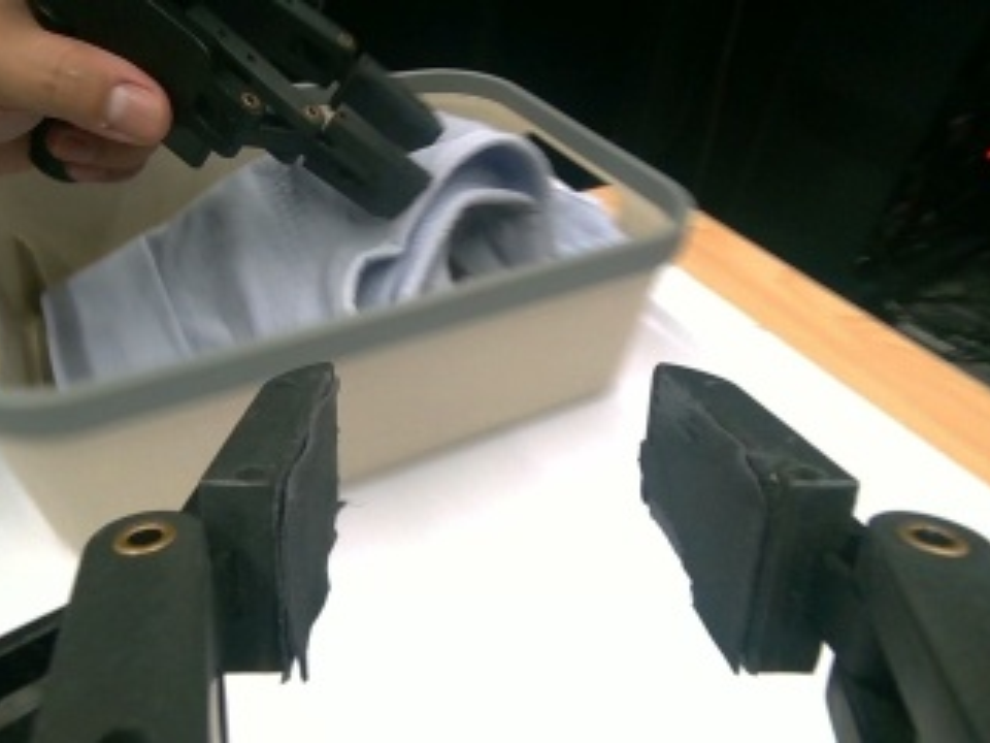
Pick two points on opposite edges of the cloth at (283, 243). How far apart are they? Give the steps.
Real size ≈ 22.3 cm
Edges: (46, 307), (548, 172)
Size in the image = sqrt((548 - 46)^2 + (307 - 172)^2) = 520 px
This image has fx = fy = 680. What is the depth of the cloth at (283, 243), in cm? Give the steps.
Depth = focal length * real size / size in the image = 680 * 22.3 / 520 = 29.2 cm
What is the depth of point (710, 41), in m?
1.210
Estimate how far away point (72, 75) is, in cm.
19.7
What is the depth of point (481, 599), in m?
0.230
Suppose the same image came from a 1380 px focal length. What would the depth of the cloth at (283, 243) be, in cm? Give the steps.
Depth = focal length * real size / size in the image = 1380 * 22.3 / 520 = 59.2 cm
